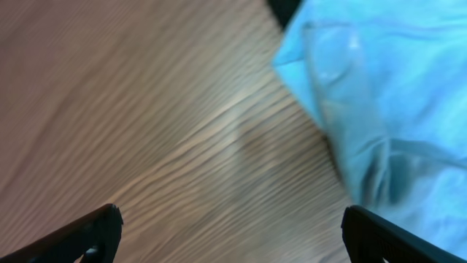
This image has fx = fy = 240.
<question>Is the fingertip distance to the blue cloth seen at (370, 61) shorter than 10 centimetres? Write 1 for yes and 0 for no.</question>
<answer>0</answer>
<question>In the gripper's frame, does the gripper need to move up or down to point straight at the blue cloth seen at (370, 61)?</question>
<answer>up</answer>
